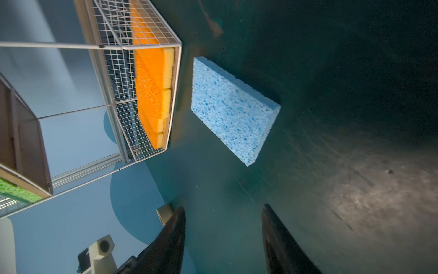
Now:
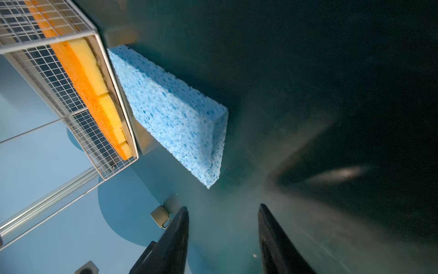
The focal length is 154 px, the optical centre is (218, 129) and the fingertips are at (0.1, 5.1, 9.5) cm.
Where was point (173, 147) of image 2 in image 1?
[224, 132]
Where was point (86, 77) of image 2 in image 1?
[162, 73]
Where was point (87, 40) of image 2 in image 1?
[174, 49]
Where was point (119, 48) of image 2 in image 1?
[201, 58]
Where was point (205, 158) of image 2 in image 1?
[256, 138]
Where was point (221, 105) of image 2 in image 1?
[276, 103]
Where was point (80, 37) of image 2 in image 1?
[171, 46]
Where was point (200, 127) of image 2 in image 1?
[261, 114]
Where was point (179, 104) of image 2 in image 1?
[249, 98]
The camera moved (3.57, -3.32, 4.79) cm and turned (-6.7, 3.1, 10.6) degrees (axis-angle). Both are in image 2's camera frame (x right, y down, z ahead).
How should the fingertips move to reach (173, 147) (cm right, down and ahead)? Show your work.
Match in image 1: (224, 132)
Lens distortion: small
With the camera's turn undone = (224, 132) rotated by (6.7, -3.1, -10.6) degrees = (214, 114)
Parallax in x = 214 − 173 = 41 px
Pixels from centre = 214 − 218 = -4 px
Depth = (focal length × move right − pixels from centre × move ahead) / parallax = (154 × 3.57 − (-4) × 4.79) / 41 = (549.78 − (-19.16)) / 41 = 568.94 / 41 = 13.9 cm
Right of the camera = (x − centre x) × depth / focal length = (173 − 218) × 13.9 / 154 = -4.1 cm
Down from the camera = (y − centre y) × depth / focal length = (147 − 129) × 13.9 / 154 = 1.6 cm
Offset = (right, down, depth) − fingertips = (-4.1, 1.6, 13.9) − (0.1, 5.1, 9.5) = (-4.2, -3.5, 4.4) cm
Would closing now pinch that exact spot? no
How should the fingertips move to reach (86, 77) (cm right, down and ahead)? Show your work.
Match in image 1: (162, 73)
Lens distortion: small
With the camera's turn undone = (162, 73) rotated by (6.7, -3.1, -10.6) degrees = (138, 63)
Parallax in x = 138 − 86 = 52 px
Pixels from centre = 138 − 218 = -80 px
Depth = (focal length × move right − pixels from centre × move ahead) / parallax = (154 × 3.57 − (-80) × 4.79) / 52 = (549.78 − (-383.2)) / 52 = 932.98 / 52 = 17.9 cm
Right of the camera ≈ -15.5 cm
Down from the camera ≈ -5.7 cm
Offset = (right, down, depth) − fingertips = (-15.5, -5.7, 17.9) − (0.1, 5.1, 9.5) = (-15.6, -10.8, 8.4) cm
Would closing now pinch that exact spot? no
